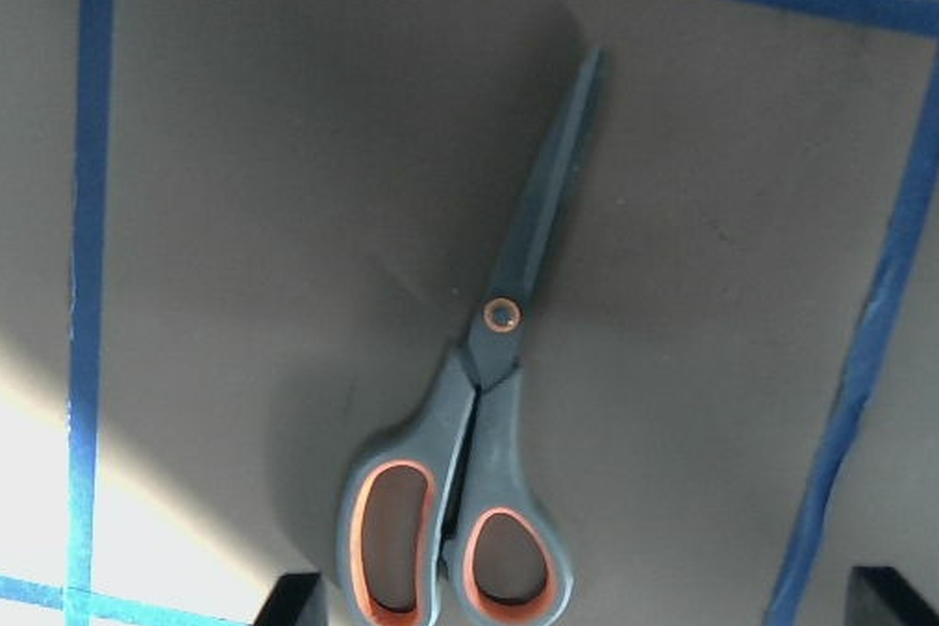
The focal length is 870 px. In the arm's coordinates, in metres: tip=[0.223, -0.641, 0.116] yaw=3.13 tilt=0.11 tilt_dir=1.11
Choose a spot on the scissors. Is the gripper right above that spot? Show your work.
Scissors: at (438, 489)
Going straight down, the gripper lands at: (586, 384)
Gap right in the image ≈ -0.046 m
Gap up in the image ≈ -0.031 m
Image right, in the arm's axes = (cos(yaw), sin(yaw)) = (cos(3.13), sin(3.13)) = (-1.000, 0.012)
Image up, in the arm's axes = (-sin(yaw), cos(yaw)) = (-0.012, -1.000)
Move = gap right × image right + gap up × image up = -0.046 × (-1.000, 0.012) + (-0.031) × (-0.012, -1.000) = (0.046, 0.030) m
Target = tip + move = (0.223, -0.641) + (0.046, 0.030) = (0.269, -0.611) m
Length of the move = √(0.046² + 0.030²) = 0.055 m
Lined up (within 0.02 m)? 0.055 ≥ 0.02, so no
